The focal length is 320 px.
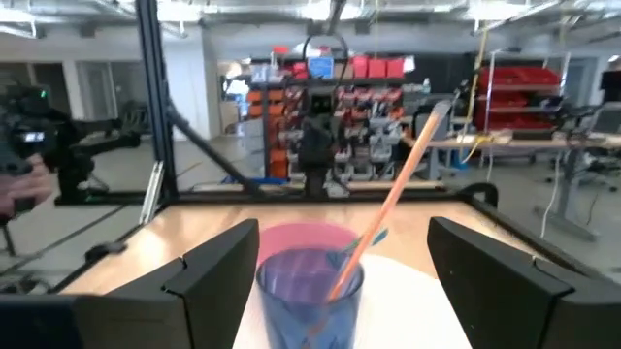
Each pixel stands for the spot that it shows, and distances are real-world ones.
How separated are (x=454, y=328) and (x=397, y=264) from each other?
142 millimetres

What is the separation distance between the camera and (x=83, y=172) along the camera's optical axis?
767 mm

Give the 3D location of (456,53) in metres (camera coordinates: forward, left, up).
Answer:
(4.655, -2.157, 1.831)

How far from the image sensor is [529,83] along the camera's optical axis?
12.980 feet

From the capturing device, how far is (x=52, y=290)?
427 mm

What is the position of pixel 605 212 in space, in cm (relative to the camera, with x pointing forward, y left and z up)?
(292.6, -276.8, -34.5)

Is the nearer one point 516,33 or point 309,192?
point 309,192

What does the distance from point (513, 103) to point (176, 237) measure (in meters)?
4.381

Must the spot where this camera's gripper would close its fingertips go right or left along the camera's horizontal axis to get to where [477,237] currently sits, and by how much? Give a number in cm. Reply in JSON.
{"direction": "right", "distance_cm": 3.5}

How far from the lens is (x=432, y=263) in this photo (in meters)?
0.491

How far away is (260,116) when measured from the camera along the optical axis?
9.496 feet

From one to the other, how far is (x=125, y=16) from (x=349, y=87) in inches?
167.30

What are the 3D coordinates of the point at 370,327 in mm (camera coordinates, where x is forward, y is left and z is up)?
(354, -66, -171)

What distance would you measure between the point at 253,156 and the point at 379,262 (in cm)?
262.9

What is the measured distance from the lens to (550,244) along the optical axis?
1.690ft

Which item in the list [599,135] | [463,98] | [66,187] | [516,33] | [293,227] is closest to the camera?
[293,227]

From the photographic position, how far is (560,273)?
65 millimetres

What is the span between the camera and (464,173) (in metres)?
4.015

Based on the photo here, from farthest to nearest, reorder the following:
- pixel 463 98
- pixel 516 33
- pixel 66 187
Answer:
pixel 516 33 → pixel 463 98 → pixel 66 187

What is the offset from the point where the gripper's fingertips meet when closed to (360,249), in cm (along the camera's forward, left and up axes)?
(15.7, -3.0, -4.4)

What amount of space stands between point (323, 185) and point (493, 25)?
17.055ft

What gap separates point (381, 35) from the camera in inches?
183.74

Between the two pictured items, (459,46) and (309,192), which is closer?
(309,192)

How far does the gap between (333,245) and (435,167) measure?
240.5 centimetres

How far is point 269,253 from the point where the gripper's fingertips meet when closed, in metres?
0.355

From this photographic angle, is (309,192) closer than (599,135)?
Yes

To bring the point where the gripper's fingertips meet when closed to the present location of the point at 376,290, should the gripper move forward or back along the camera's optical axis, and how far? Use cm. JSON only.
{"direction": "forward", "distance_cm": 31.3}
